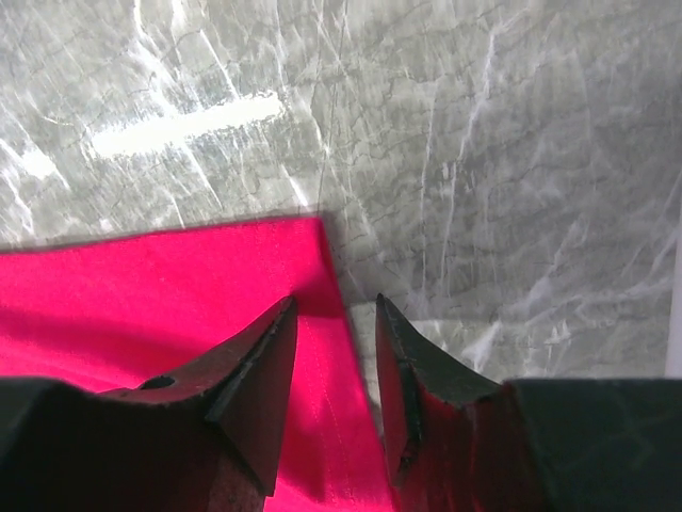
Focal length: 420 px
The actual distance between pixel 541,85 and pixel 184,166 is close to 112 mm.
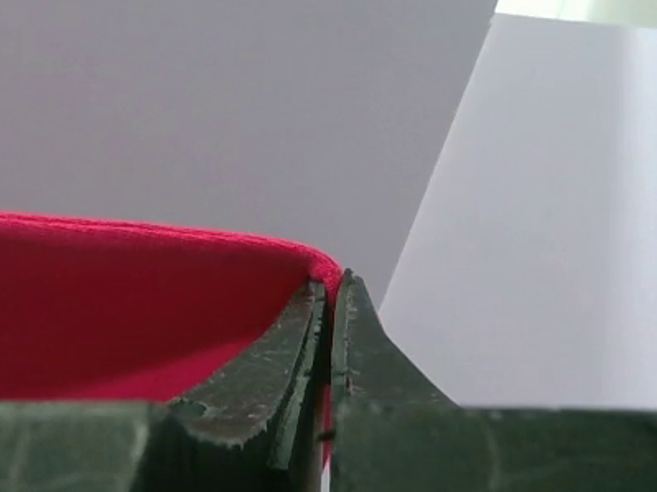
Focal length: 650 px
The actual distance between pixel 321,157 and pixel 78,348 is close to 687 mm.
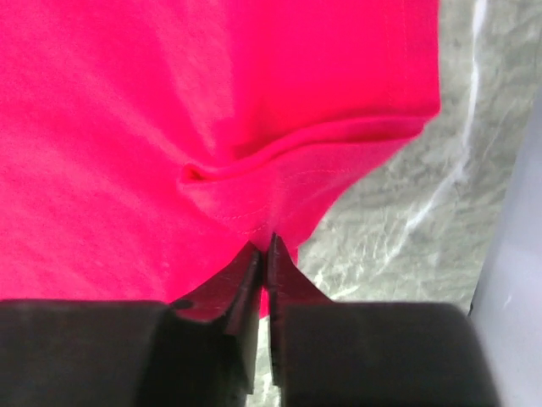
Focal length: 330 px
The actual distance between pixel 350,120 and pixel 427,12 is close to 51 mm.
